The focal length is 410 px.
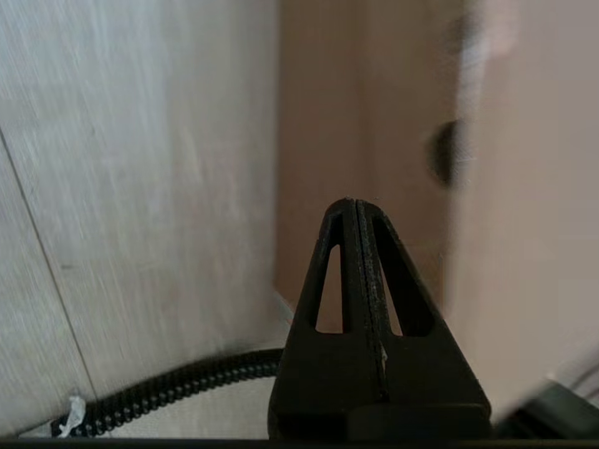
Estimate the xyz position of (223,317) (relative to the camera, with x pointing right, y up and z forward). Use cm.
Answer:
(-6.2, -7.5, 33.1)

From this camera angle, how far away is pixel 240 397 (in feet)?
1.269

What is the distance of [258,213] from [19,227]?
0.147 metres

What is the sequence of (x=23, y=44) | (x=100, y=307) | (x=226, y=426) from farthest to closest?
1. (x=226, y=426)
2. (x=100, y=307)
3. (x=23, y=44)

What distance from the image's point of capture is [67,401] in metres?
0.290

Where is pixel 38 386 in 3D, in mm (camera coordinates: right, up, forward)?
(-175, -109, 276)

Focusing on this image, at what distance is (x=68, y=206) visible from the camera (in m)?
0.241

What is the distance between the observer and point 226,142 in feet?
0.900

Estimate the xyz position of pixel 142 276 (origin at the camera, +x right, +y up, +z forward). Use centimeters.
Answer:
(-10.8, -3.6, 28.2)

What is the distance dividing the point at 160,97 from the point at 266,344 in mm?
225

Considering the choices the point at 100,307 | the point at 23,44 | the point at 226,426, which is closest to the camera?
the point at 23,44

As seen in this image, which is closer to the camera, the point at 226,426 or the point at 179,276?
the point at 179,276

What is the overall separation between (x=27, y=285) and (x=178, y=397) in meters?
0.134

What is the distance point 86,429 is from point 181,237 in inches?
5.82

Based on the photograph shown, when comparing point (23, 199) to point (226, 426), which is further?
point (226, 426)

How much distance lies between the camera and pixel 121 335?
0.956 ft

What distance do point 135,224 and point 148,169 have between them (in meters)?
0.037

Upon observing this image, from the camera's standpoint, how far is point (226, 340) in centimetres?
34.1

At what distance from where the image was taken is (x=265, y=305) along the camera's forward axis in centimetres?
34.8

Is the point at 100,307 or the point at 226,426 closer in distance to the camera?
the point at 100,307

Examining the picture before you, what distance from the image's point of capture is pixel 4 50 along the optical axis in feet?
0.654

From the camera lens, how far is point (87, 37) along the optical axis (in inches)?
8.40

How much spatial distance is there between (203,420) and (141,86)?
29.4cm
